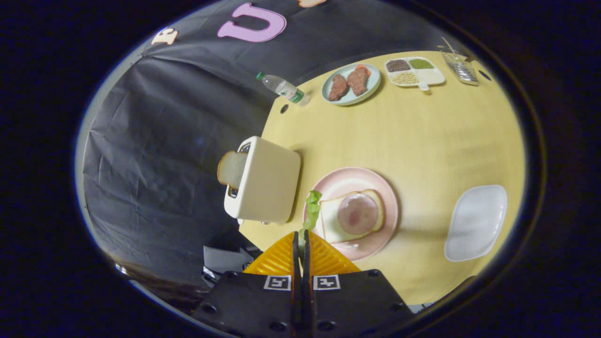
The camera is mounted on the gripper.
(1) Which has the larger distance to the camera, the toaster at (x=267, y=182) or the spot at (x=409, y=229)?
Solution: toaster at (x=267, y=182)
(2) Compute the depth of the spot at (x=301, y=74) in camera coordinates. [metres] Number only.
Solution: 0.649
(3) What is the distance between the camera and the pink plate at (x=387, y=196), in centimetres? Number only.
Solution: 24.3
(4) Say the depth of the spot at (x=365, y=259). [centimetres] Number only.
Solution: 23.6
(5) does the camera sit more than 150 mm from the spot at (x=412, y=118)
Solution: Yes
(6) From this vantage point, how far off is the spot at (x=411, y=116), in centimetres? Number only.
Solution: 25.1
